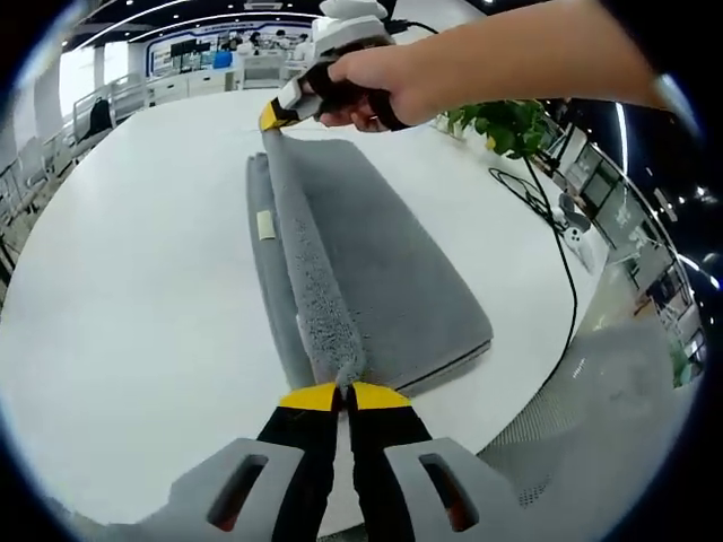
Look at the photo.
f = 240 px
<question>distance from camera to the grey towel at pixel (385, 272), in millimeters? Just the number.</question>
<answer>207</answer>
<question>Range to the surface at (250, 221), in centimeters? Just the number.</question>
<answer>22.7</answer>
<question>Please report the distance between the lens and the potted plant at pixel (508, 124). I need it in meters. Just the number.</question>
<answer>0.493</answer>
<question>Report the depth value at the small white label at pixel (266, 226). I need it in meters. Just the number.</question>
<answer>0.220</answer>
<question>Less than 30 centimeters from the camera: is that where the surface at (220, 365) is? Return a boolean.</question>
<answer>true</answer>
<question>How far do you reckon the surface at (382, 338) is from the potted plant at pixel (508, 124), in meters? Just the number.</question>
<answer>0.736</answer>
